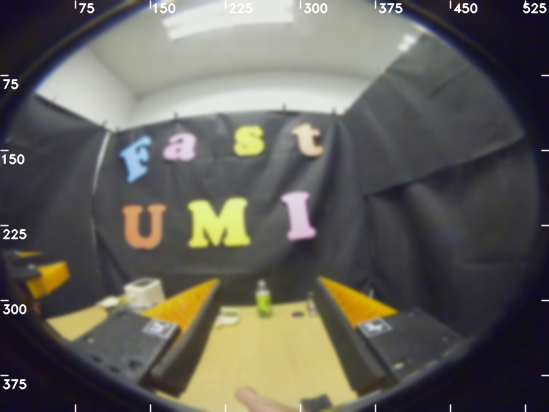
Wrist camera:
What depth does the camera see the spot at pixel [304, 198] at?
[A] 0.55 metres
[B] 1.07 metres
B
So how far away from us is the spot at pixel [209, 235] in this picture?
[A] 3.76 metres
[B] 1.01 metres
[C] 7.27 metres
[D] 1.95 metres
B
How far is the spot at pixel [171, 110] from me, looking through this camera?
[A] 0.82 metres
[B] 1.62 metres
B
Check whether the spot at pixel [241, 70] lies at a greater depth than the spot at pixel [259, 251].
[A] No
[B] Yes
B
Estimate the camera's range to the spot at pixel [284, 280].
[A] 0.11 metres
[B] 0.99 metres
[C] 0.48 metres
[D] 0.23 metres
B
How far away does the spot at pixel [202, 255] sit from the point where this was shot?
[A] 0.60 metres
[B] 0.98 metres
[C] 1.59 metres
B
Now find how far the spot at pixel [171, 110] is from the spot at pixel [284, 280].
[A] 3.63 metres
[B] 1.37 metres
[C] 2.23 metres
C
